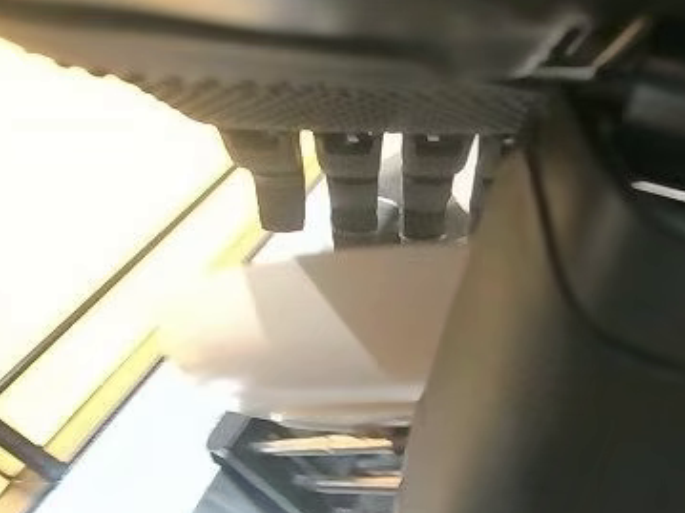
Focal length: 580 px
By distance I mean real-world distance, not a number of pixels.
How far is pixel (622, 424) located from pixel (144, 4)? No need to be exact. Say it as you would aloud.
Sixty-five millimetres
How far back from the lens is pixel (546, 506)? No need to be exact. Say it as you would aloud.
Sixty-seven millimetres
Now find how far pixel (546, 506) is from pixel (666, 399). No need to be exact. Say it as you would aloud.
Twenty millimetres
